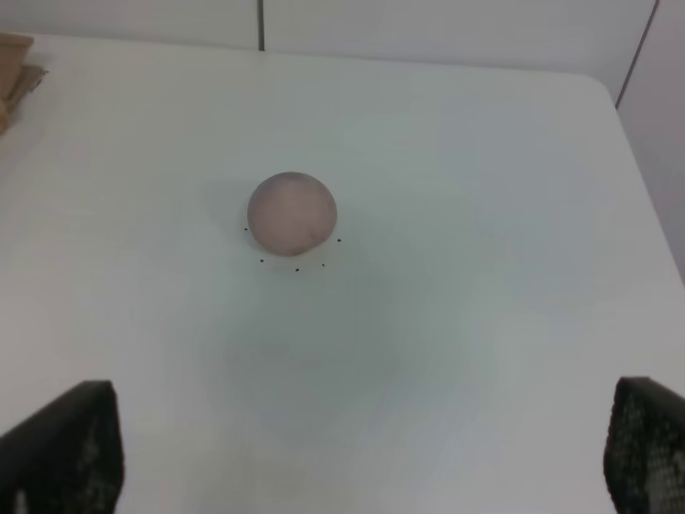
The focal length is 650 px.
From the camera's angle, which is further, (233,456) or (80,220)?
(80,220)

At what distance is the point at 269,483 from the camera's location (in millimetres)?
387

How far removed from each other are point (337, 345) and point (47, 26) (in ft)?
1.69

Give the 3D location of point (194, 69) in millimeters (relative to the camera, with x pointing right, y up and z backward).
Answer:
(-157, 197, -684)

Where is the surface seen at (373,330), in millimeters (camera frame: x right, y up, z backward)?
(20, -52, -467)

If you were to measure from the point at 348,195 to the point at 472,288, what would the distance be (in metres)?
0.14

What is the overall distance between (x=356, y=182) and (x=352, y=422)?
0.768 ft

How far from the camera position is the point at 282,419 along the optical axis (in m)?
0.42

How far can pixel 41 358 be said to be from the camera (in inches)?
17.25

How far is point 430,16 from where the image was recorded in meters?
0.69

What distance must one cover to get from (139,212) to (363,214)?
18.4 cm

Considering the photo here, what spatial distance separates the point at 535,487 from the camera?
394 millimetres

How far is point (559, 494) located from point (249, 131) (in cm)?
40.8

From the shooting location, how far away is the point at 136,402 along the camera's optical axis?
419 millimetres

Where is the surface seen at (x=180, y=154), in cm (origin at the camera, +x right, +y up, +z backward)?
(-14.8, 9.3, -58.9)

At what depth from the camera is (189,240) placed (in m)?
0.52

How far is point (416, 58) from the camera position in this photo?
2.383ft

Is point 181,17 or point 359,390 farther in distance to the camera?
point 181,17

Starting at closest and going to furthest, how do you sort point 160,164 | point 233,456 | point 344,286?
1. point 233,456
2. point 344,286
3. point 160,164

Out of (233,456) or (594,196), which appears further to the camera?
(594,196)

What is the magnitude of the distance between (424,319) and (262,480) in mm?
163

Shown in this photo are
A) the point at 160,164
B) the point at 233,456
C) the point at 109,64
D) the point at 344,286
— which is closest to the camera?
the point at 233,456

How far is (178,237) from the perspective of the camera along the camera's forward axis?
520 mm
